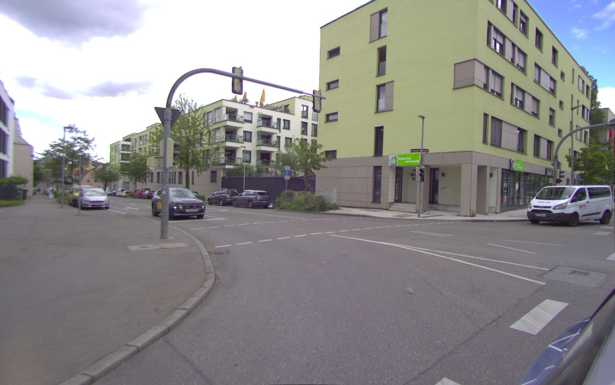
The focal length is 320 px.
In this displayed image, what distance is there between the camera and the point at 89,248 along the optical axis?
25.4ft

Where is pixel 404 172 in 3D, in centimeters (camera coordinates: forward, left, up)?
(2576, -821, 131)

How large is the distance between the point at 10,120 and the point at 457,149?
4867 cm

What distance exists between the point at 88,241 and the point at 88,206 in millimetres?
18562

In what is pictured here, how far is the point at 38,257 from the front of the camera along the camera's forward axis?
6.61m

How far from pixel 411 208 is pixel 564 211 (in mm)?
9211

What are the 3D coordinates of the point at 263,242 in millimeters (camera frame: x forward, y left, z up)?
(9531, 1208, -1532)

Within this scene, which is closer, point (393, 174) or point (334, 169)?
point (393, 174)

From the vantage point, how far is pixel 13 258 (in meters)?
6.40

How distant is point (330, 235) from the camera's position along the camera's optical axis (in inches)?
421

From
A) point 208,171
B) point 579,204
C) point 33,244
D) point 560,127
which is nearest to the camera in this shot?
point 33,244

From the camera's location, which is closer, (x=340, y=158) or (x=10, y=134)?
(x=340, y=158)

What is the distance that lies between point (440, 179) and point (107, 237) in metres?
22.4

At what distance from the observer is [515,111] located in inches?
944

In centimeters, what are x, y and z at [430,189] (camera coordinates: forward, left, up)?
(2264, -905, -5)

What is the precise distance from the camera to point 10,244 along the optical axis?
314 inches

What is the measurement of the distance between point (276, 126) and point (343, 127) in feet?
85.5

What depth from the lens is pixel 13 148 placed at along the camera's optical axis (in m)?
40.8

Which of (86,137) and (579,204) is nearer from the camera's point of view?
(579,204)

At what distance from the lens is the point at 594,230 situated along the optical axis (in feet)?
43.6

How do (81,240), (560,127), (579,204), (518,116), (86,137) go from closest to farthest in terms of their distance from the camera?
1. (81,240)
2. (579,204)
3. (518,116)
4. (560,127)
5. (86,137)

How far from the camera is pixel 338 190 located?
28245mm

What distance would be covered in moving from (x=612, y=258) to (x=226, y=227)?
11.8 m
